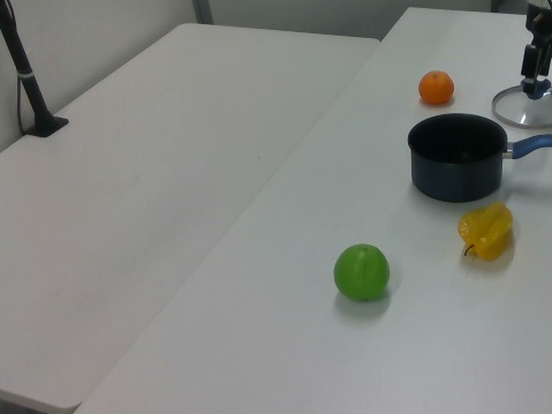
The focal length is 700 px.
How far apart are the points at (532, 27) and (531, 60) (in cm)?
6.3
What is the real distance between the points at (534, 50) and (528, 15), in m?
0.071
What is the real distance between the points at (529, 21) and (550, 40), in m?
0.068
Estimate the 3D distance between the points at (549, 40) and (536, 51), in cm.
6.8
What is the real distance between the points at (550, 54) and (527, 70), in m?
0.095
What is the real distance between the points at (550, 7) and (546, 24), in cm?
3.6
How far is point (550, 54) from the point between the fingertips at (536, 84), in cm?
6.4
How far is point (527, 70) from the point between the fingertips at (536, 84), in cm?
8.1
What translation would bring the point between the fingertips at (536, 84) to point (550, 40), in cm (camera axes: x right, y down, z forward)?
1.4, -7.6, -5.2
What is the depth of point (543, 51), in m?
1.331
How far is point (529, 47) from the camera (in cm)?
130.4
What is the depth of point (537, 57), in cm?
130.2
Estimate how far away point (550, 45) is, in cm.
133.3
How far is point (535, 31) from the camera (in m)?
1.313
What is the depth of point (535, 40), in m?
1.321
